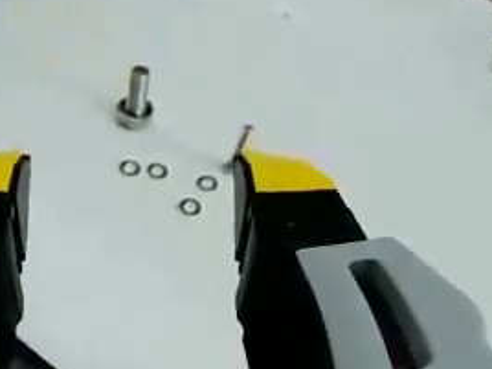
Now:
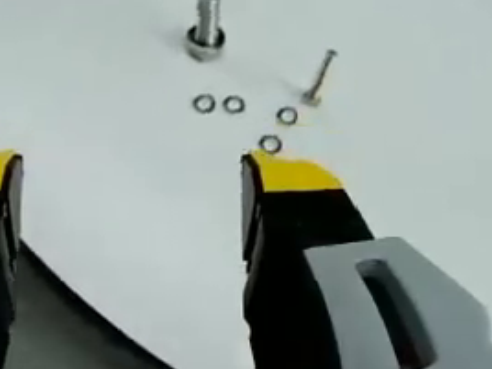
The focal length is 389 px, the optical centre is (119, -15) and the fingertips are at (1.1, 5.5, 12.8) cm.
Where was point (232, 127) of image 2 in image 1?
[155, 191]
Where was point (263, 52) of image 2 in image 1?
[187, 124]
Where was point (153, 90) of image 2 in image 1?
[83, 153]
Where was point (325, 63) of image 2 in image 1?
[243, 137]
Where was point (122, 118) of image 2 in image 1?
[53, 175]
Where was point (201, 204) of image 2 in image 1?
[128, 263]
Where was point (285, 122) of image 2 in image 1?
[204, 188]
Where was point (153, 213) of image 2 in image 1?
[81, 263]
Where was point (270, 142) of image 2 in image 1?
[189, 205]
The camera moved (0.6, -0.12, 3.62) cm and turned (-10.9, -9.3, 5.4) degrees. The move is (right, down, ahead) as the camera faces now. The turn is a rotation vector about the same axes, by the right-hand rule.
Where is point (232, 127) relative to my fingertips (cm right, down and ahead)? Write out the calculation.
Match in image 1: (155, 191)
Lens distortion: too large to triangulate
Depth by eye ≈ 28.4 cm
Right of the camera ≈ 8.9 cm
Down from the camera ≈ 11.3 cm
Offset = (right, down, depth) - fingertips = (8.9, 11.3, 28.4) - (1.1, 5.5, 12.8) = (7.8, 5.8, 15.6) cm
Between the fingers? no
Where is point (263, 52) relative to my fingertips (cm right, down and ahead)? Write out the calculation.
Match in image 1: (187, 124)
Lens distortion: too large to triangulate
Depth by eye ≈ 34.4 cm
Right of the camera ≈ 13.5 cm
Down from the camera ≈ 6.3 cm
Offset = (right, down, depth) - fingertips = (13.5, 6.3, 34.4) - (1.1, 5.5, 12.8) = (12.4, 0.8, 21.6) cm
Between the fingers? no
